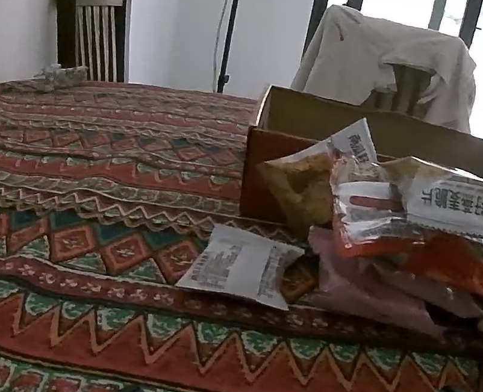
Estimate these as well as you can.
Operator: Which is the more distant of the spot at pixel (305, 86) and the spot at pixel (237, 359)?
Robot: The spot at pixel (305, 86)
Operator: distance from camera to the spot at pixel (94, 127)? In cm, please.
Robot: About 52.7cm
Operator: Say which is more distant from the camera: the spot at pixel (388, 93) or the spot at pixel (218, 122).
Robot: The spot at pixel (388, 93)
